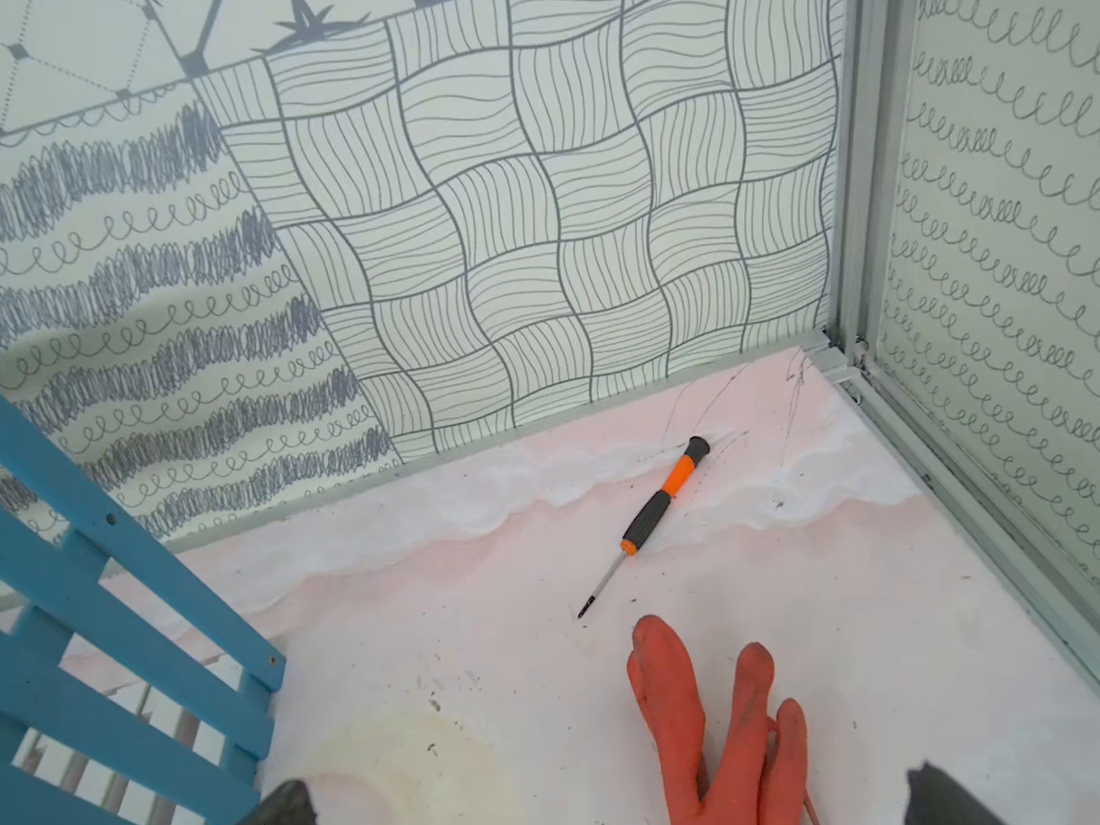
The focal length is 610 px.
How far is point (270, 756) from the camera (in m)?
0.337
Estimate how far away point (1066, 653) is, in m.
0.292
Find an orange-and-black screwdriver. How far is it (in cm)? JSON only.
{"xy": [697, 449], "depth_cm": 41.3}
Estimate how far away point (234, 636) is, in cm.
34.0
